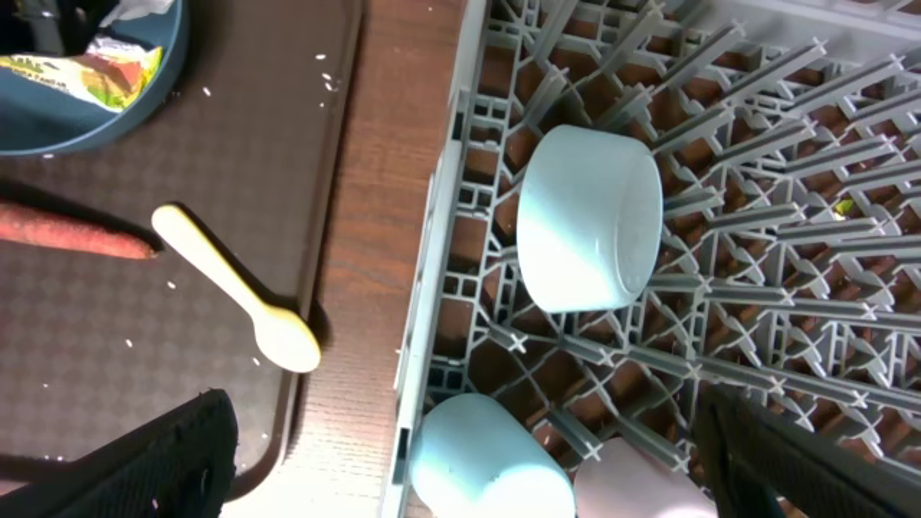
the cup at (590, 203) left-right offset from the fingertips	6.9 cm right
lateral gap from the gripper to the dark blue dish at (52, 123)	29.0 cm left
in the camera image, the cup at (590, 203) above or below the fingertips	above
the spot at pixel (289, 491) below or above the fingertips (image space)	below
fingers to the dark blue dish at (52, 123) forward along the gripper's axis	26.6 cm
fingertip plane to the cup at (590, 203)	16.0 cm
